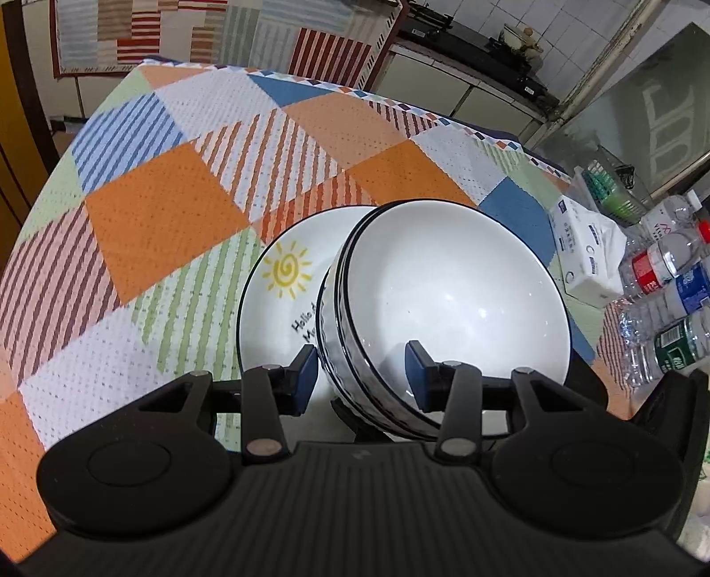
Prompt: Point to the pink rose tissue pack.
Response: Not in this picture.

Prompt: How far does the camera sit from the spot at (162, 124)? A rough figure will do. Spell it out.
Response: Two hundred ninety-one millimetres.

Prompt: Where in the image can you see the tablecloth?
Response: (155, 213)

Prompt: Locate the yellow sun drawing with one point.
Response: (286, 270)

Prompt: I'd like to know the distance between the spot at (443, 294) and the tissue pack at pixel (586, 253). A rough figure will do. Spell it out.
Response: Two hundred ninety-eight millimetres.

